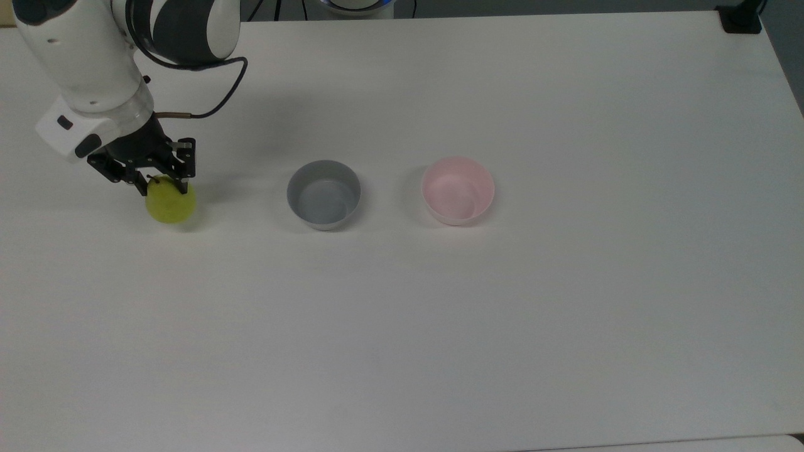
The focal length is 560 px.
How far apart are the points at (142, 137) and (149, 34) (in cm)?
14.3
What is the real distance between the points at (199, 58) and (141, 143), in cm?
15.8
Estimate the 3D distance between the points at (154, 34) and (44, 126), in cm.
17.1
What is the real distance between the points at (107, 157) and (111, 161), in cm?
2.9
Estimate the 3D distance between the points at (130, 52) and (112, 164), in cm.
20.8
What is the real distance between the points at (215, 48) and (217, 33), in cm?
1.6
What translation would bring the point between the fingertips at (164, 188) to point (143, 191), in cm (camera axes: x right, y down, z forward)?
-2.4, 0.6, -1.5
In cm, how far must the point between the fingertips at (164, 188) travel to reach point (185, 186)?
3.7
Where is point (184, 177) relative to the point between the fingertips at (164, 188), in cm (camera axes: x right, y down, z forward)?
3.8, -1.4, -1.8
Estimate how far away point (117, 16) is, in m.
0.593
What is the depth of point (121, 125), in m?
0.644
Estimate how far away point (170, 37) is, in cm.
58.2
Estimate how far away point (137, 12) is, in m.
0.582
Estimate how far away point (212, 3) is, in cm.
58.0
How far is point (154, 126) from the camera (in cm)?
70.0
